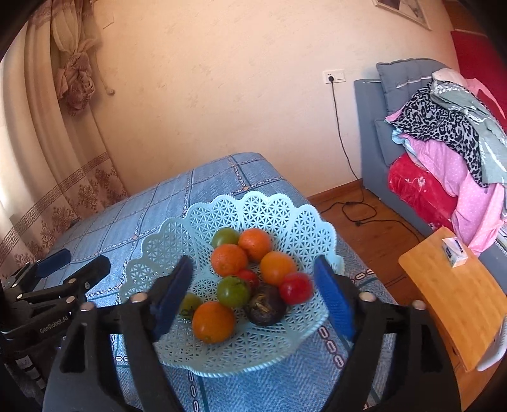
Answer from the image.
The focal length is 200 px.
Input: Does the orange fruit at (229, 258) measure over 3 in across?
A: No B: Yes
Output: A
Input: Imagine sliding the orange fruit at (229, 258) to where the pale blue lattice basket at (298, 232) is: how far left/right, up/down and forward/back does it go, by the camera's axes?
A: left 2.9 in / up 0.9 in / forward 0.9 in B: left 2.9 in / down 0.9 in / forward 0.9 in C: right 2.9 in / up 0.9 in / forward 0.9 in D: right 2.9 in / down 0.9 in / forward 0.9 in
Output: C
